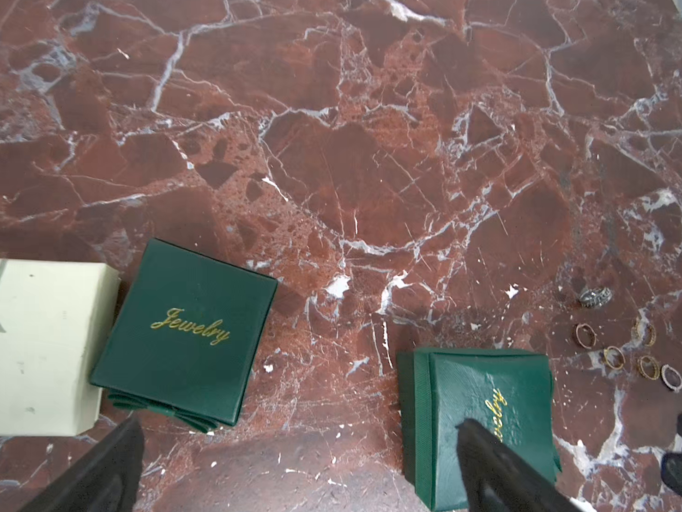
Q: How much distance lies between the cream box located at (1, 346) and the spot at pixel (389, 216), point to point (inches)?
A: 10.6 inches
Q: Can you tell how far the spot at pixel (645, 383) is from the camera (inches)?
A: 12.2 inches
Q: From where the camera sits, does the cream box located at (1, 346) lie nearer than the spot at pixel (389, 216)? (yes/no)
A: yes
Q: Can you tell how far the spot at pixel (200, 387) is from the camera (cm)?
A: 16.9 centimetres
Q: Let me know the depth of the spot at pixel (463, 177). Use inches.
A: 12.3 inches
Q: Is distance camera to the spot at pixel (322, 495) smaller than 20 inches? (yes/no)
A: yes
